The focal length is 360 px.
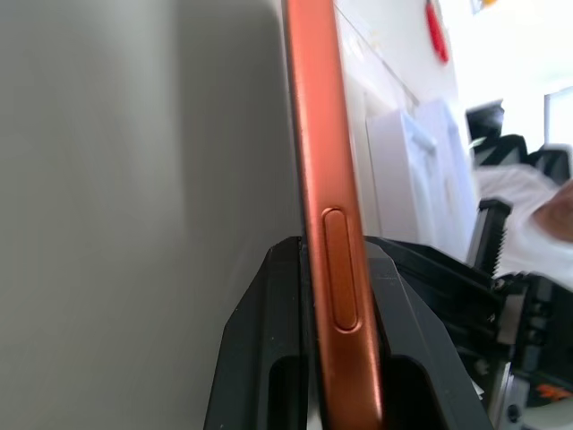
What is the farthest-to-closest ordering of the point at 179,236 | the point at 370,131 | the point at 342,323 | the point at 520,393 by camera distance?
the point at 370,131
the point at 520,393
the point at 179,236
the point at 342,323

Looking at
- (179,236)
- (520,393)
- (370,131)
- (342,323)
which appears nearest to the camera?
(342,323)

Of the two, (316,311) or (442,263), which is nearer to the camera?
(316,311)

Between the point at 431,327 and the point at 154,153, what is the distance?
2.96 inches

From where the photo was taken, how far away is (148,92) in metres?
0.092

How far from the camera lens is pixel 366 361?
5.9cm

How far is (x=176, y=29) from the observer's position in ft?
0.338

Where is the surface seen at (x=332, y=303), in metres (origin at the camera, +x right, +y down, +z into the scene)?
(0.008, 0.015, 0.061)

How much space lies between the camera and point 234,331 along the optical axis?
0.217 feet

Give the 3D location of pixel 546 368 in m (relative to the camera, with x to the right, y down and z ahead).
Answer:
(0.096, 0.056, 0.128)

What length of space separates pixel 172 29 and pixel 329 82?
0.192ft

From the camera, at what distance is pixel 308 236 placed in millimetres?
64

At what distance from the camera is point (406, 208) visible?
219 millimetres

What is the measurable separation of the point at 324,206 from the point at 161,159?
0.159 ft

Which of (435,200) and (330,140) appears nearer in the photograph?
(330,140)

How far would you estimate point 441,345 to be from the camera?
0.063 metres

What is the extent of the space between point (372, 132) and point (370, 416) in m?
0.203

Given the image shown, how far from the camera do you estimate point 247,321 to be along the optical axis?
0.223 feet

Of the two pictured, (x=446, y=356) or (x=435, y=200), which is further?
(x=435, y=200)

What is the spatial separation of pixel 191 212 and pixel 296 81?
0.044m

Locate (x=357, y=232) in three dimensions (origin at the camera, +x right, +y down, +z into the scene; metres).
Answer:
(0.013, 0.003, 0.065)

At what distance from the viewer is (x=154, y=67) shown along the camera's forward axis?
9.5cm
